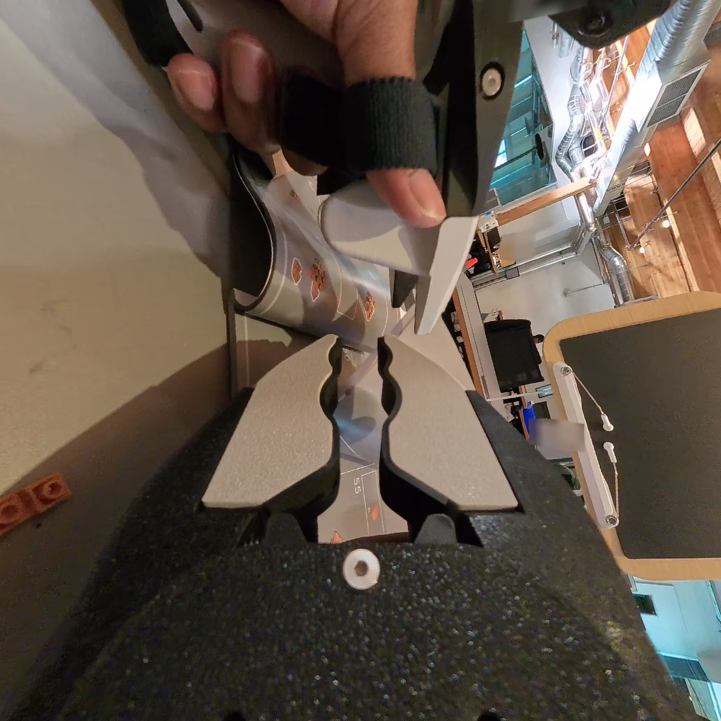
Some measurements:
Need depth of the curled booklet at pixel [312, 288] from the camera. 0.159 m
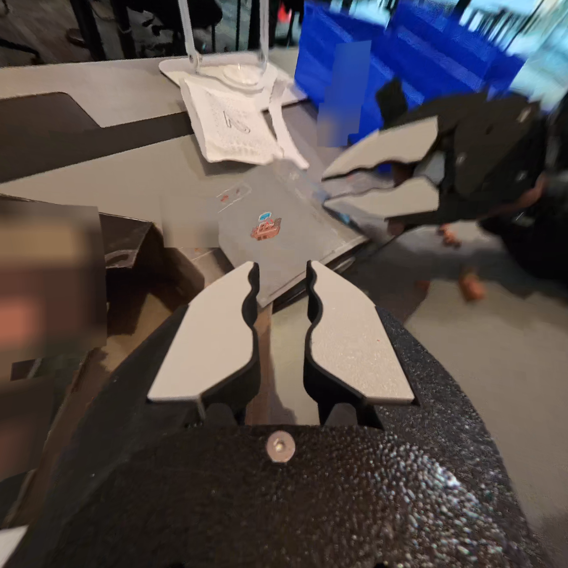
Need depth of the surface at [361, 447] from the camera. 0.049 m
